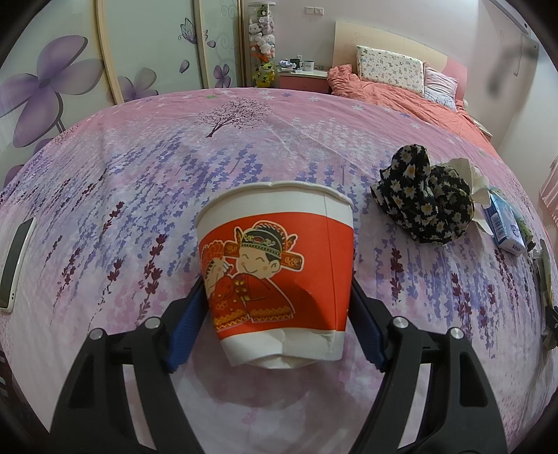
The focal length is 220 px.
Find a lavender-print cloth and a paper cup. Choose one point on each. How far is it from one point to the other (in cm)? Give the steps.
Lavender-print cloth: pixel (139, 195), depth ~ 17.3 cm
Paper cup: pixel (275, 279), depth ~ 8.1 cm
Difference across the image ~ 14.1 cm
Depth difference = 17.3 - 8.1 = 9.2 cm
Total distance = sqrt(difference across the image**2 + depth difference**2) = sqrt(14.1**2 + 9.2**2) = 16.8 cm
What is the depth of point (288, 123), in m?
0.252
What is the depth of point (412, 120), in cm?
30.2
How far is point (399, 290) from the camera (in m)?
0.122
